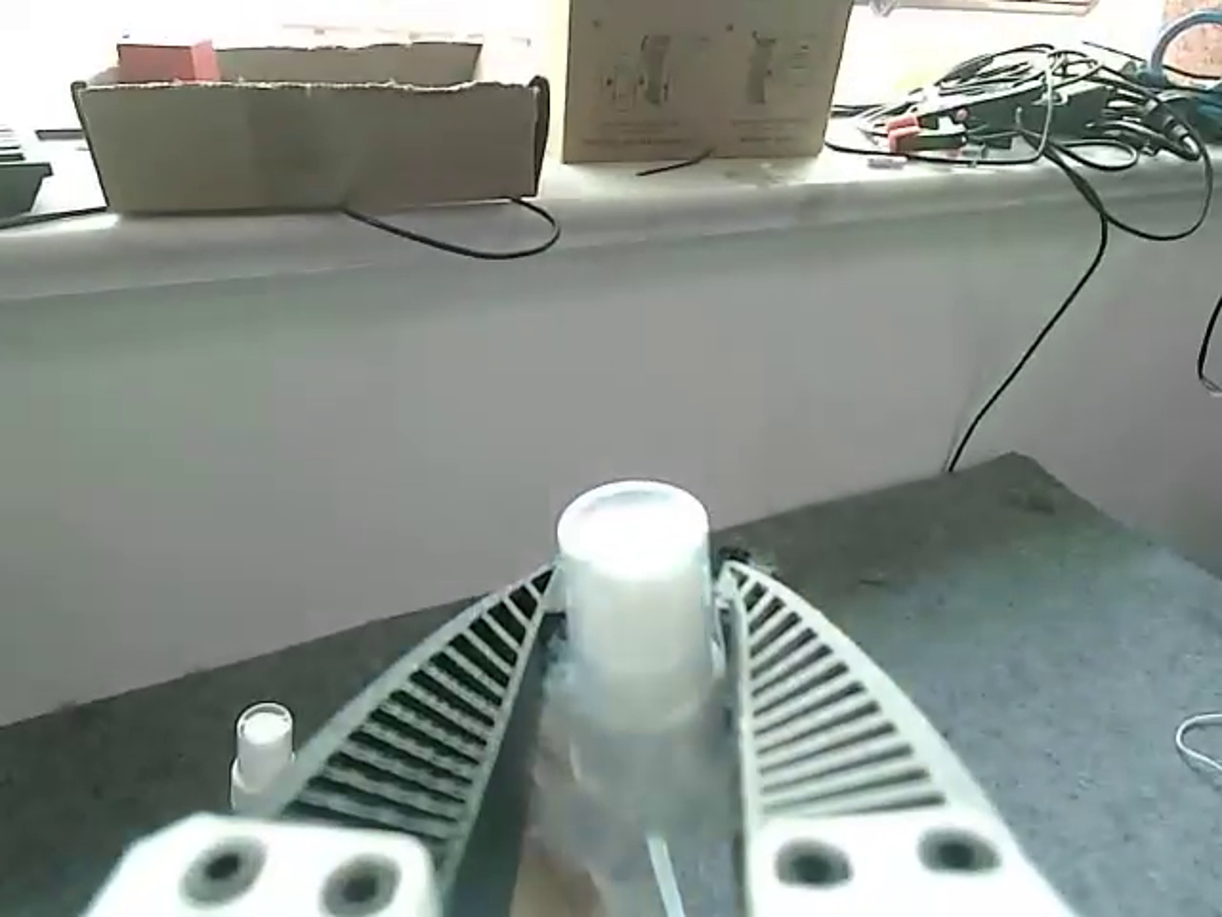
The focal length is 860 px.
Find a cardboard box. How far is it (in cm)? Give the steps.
Position in the image: (379, 128)
Edges: (86, 137), (546, 122)
Size in the image = √((546 - 86)² + (137 - 122)²) = 460 px
Real size ≈ 18.6 cm
Distance from the camera = focal length · real size / size in the image = 860 · 18.6 / 460 = 34.8 cm
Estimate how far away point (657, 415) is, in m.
0.581
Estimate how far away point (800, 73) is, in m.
0.543
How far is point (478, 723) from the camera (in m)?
0.102
